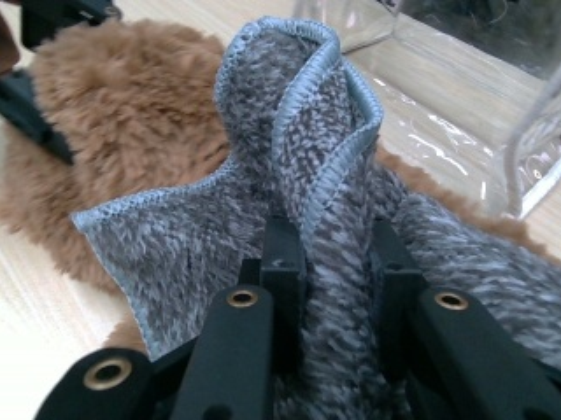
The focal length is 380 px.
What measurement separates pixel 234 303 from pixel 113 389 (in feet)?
0.08

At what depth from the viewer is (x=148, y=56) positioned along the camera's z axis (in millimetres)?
163

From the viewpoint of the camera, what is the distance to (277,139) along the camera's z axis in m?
0.10

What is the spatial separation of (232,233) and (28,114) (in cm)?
9.2

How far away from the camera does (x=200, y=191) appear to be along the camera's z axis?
0.441 feet

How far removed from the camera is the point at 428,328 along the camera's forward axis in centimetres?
6.4

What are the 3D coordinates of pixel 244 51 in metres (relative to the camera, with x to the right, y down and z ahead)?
(-0.011, -0.048, 0.115)

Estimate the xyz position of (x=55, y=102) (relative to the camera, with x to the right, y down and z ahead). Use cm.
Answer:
(-8.6, -4.1, 14.6)

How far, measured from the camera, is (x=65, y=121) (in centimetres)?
14.7

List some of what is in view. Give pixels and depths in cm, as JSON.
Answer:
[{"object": "garment", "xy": [309, 142], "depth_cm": 9.2}]

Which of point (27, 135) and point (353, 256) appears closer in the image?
point (353, 256)

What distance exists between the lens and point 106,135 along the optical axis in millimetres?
151

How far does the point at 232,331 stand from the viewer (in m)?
0.06

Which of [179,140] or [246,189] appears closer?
[246,189]

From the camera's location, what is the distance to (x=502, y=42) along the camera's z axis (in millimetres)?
433

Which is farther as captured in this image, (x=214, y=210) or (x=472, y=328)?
(x=214, y=210)

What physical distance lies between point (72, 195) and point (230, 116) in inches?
3.71

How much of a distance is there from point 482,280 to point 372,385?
4.4cm
